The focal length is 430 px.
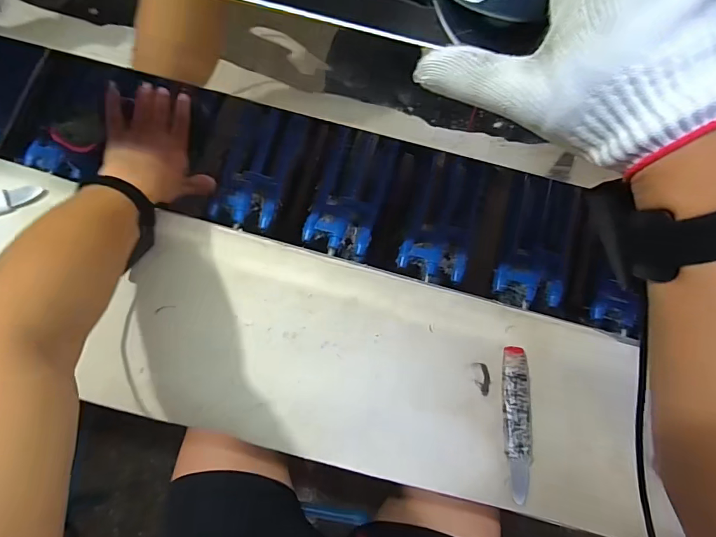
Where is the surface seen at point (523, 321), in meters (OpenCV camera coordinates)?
(0.203, 0.067, 0.527)

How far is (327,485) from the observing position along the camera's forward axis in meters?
1.089

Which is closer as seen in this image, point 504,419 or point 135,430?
point 504,419

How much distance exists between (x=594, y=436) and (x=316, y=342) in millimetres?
324

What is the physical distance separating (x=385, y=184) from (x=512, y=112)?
0.405m

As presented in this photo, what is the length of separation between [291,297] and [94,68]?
0.503 m

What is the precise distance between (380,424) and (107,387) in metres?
0.312

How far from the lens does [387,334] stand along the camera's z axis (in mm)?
505

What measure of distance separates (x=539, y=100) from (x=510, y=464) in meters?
0.394

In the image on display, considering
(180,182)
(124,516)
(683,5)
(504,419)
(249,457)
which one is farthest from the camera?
(124,516)

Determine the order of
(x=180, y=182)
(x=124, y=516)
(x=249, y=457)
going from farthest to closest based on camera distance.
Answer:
(x=124, y=516), (x=249, y=457), (x=180, y=182)

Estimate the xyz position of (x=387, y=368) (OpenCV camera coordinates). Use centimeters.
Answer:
(3.5, 11.9, 50.0)

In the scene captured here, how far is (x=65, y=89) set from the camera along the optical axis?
0.659 m

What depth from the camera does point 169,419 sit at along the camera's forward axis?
0.462 metres

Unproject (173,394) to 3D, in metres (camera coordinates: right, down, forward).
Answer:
(-0.210, 0.144, 0.470)

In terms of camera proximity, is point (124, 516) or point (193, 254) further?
point (124, 516)

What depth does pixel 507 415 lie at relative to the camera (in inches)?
18.78

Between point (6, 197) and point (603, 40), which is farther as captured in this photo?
point (6, 197)

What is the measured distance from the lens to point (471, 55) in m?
0.232

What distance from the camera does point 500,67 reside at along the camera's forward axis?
0.228m

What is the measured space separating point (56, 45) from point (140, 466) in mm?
971

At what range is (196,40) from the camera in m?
0.444

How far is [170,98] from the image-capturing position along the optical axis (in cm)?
58.0
